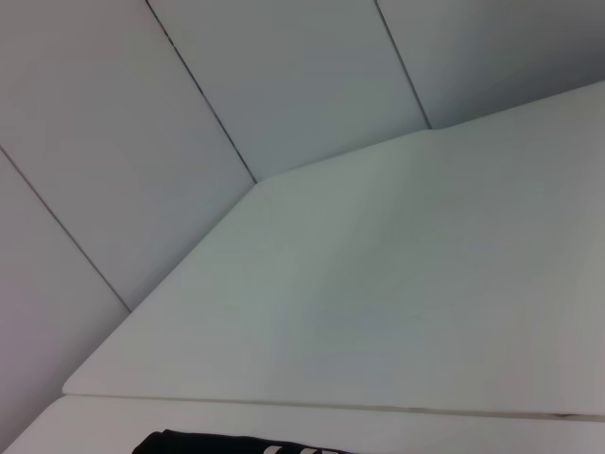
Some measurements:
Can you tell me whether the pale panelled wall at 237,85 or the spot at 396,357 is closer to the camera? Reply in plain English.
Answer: Pretty sure it's the spot at 396,357.
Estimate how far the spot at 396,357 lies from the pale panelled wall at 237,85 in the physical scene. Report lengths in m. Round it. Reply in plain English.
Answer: About 0.71 m, straight-line.
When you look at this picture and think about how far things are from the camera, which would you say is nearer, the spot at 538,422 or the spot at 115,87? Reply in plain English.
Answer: The spot at 538,422 is in front.
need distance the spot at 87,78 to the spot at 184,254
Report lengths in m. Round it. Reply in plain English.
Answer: About 0.34 m.
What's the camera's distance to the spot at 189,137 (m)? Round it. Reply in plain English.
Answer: It's 1.08 m away.
